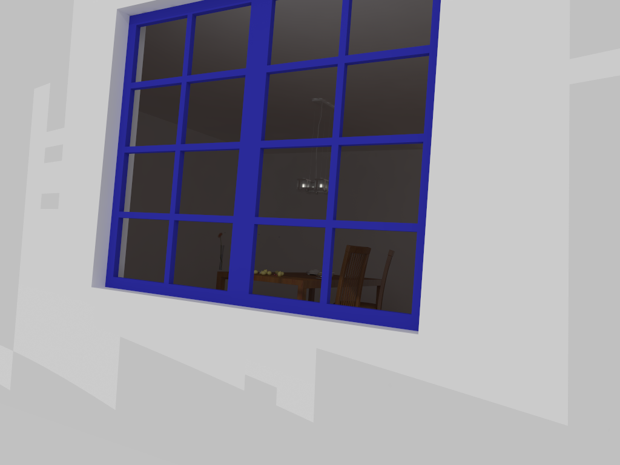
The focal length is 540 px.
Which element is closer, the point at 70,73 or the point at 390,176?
the point at 70,73

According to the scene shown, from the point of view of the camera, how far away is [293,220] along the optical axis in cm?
225

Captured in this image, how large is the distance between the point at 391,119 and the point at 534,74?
4215 mm

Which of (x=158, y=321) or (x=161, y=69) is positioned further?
(x=161, y=69)

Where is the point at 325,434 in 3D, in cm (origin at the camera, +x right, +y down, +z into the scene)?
(6, 76, 202)

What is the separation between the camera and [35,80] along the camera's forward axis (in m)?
3.06

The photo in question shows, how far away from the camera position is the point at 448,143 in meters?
1.87

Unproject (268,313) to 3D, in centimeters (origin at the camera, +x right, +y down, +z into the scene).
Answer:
(-17, 33, 218)

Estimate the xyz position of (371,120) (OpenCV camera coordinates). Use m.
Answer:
(0.69, -1.25, 5.99)

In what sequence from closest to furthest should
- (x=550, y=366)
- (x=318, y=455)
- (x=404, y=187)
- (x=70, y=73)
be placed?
(x=550, y=366) → (x=318, y=455) → (x=70, y=73) → (x=404, y=187)

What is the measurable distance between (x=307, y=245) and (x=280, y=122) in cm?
229

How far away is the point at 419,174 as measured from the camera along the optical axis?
731 centimetres

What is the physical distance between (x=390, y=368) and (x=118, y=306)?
1403mm

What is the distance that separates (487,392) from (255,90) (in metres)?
1.56

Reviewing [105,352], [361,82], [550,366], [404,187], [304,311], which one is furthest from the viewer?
[404,187]

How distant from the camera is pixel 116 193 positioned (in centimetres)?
278

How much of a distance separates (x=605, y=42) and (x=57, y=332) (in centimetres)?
274

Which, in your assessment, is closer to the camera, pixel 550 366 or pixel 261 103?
pixel 550 366

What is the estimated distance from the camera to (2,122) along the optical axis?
3188 mm

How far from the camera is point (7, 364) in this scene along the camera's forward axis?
3.00 metres

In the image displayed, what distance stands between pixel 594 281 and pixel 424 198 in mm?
630

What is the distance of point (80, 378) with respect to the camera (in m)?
2.70

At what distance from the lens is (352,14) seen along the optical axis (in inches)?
134
